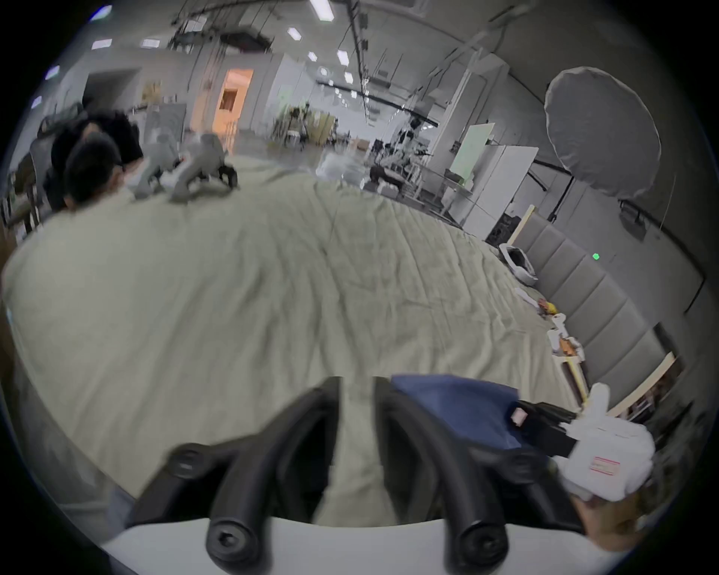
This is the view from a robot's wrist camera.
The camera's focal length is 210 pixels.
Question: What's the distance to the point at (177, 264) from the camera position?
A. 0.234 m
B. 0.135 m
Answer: A

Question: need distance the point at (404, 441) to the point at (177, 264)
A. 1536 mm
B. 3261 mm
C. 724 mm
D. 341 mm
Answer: D

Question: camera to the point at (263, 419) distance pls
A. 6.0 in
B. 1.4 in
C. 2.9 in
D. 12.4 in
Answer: A

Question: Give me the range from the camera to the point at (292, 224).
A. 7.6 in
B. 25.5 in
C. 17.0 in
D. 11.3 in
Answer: C

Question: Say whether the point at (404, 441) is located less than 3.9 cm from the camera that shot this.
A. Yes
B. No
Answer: B

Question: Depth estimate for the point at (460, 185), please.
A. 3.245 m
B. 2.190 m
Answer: A

